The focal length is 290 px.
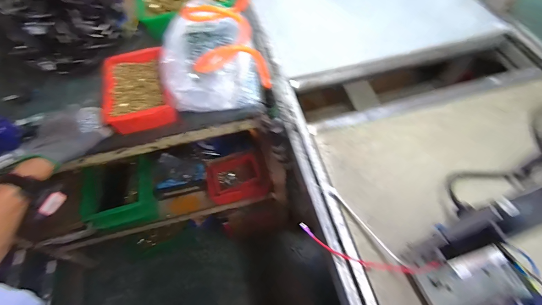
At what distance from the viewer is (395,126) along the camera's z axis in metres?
0.598

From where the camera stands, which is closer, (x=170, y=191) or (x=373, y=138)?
(x=373, y=138)

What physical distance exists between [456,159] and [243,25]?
56.7 centimetres

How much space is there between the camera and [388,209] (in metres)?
0.513

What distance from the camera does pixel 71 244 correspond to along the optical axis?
90.1 cm

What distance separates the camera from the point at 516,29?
0.794 m

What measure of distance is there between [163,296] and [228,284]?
0.272 meters

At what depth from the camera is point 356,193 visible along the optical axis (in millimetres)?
544

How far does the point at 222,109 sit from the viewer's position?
62.1 cm

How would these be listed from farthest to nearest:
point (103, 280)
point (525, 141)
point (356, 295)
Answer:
point (103, 280)
point (525, 141)
point (356, 295)

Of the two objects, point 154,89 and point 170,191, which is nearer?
point 154,89

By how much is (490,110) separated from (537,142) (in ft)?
0.327

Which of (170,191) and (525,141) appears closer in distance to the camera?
(525,141)

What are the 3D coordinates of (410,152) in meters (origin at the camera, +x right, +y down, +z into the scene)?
(0.275, 0.000, 0.565)

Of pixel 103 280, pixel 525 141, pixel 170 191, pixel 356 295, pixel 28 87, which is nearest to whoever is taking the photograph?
pixel 356 295

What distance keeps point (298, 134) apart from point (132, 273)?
102.9 cm

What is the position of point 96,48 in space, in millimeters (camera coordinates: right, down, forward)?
(-447, -265, 731)

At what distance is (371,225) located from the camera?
50.2cm

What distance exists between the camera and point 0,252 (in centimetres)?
41.6

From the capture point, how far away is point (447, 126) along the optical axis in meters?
0.585

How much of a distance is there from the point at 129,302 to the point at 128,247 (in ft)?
0.707

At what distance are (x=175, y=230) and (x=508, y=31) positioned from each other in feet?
4.510

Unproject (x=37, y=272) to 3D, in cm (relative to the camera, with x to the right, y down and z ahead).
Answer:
(-76.7, 39.4, 94.0)
